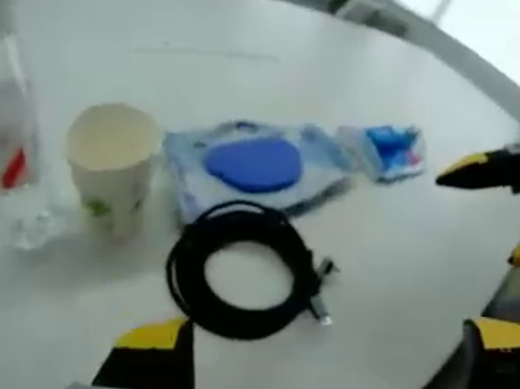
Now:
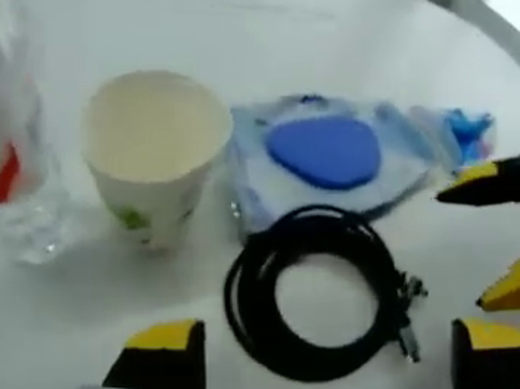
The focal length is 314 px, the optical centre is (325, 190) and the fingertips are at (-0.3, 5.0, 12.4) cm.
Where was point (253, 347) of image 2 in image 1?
[191, 312]
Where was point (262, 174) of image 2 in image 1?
[199, 183]
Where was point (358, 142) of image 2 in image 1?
[283, 156]
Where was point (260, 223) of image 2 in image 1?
[193, 216]
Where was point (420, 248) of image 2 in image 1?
[336, 236]
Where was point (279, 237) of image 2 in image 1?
[209, 228]
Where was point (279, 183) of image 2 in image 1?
[213, 189]
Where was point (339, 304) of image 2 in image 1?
[261, 279]
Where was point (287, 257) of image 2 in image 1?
[217, 243]
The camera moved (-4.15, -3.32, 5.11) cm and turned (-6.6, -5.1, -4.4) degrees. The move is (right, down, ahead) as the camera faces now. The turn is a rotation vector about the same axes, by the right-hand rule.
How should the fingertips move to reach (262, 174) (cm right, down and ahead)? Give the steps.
Match in image 1: (199, 183)
Lens distortion: small
With the camera's turn undone = (199, 183) rotated by (6.6, 5.1, 4.4) degrees = (232, 139)
Parallax in y = 139 - 174 = -35 px
Pixels from centre = 139 - 190 = -51 px
Depth = (focal length * move down - pixels from centre * move ahead) / parallax = (314 * (-3.32) - (-51) * 5.11) / (-35) = (-1042.48 - (-260.61)) / (-35) = -781.87 / (-35) = 22.3 cm
Right of the camera = (x - centre x) * depth / focal length = (262 - 325) * 22.3 / 314 = -4.5 cm
Down from the camera = (y - centre y) * depth / focal length = (174 - 190) * 22.3 / 314 = -1.1 cm
From the fingertips = (right, down, depth) - fingertips = (-4.5, -1.1, 22.3) - (-0.3, 5.0, 12.4) = (-4.2, -6.1, 9.9) cm
Is that point where the fingertips would close? no
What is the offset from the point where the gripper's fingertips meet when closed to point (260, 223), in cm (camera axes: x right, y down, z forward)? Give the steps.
Match in image 1: (193, 216)
Lens distortion: small
With the camera's turn undone = (193, 216) rotated by (6.6, 5.1, 4.4) degrees = (225, 171)
Parallax in y = 171 - 223 = -52 px
Pixels from centre = 171 - 190 = -19 px
Depth = (focal length * move down - pixels from centre * move ahead) / parallax = (314 * (-3.32) - (-19) * 5.11) / (-52) = (-1042.48 - (-97.09)) / (-52) = -945.39 / (-52) = 18.2 cm
Right of the camera: about -3.9 cm
Down from the camera: about 1.9 cm
From the fingertips = (right, down, depth) - fingertips = (-3.9, 1.9, 18.2) - (-0.3, 5.0, 12.4) = (-3.6, -3.1, 5.8) cm
Is that point where the fingertips would close? no
